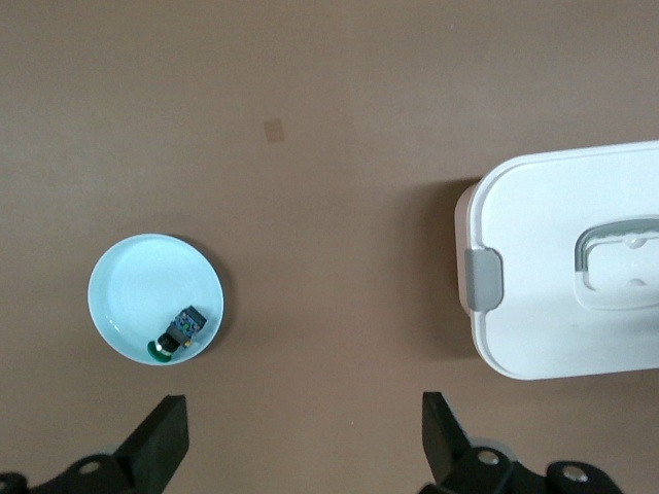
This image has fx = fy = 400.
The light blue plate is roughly 19 cm across.
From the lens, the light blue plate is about 55 cm away.
